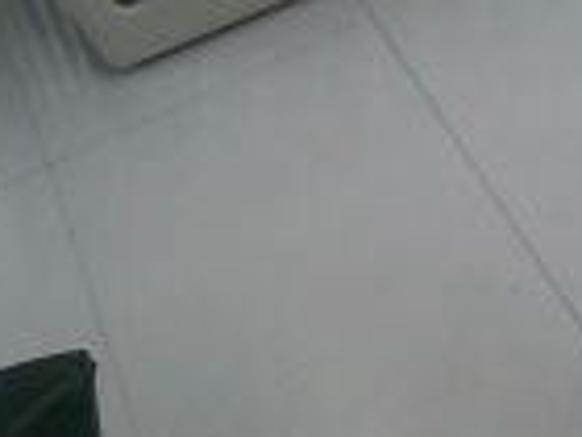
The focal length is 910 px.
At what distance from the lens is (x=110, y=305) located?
0.21 meters

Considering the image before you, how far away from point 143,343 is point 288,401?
39mm

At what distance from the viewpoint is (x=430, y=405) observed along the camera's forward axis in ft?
0.58

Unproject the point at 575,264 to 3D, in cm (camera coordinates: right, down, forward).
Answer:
(6.1, 0.9, 18.6)

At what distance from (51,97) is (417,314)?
126 millimetres

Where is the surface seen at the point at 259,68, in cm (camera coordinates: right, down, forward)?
(-0.7, -3.8, 24.7)

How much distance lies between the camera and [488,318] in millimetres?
184

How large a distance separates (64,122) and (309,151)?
0.07 m

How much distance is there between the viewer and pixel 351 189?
21.5 centimetres

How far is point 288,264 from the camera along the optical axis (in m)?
0.21

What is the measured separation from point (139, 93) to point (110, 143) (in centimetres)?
1.7

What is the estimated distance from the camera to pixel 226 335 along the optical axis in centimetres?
20.1

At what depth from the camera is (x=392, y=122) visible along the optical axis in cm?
22.4

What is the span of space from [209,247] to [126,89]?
61 millimetres

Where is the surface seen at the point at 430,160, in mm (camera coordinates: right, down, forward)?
(33, -14, 214)

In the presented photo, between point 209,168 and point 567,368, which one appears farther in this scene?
point 209,168

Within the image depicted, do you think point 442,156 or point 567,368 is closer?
point 567,368

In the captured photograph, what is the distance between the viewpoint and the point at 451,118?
0.719ft

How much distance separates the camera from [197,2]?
245mm

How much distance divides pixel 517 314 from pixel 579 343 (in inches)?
0.58
